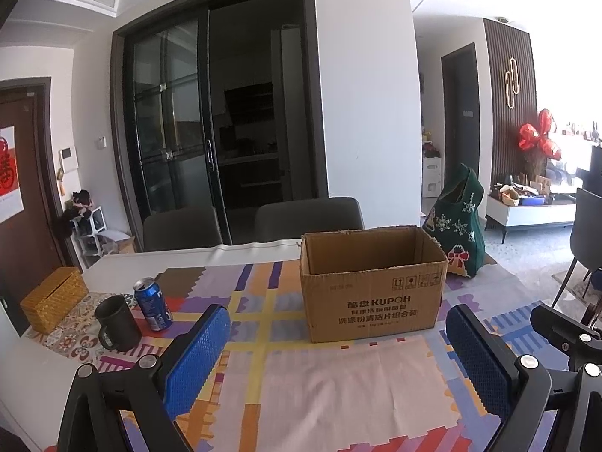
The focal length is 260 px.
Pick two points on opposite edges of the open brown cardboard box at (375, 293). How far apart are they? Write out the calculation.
True size ≈ 20.4 cm
Edges: (370, 229), (379, 336)
Size in pixels = √((379 − 370)² + (336 − 229)²) = 107 px
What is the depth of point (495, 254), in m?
2.071
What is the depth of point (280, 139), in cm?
170.7
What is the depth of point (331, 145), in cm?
148.1
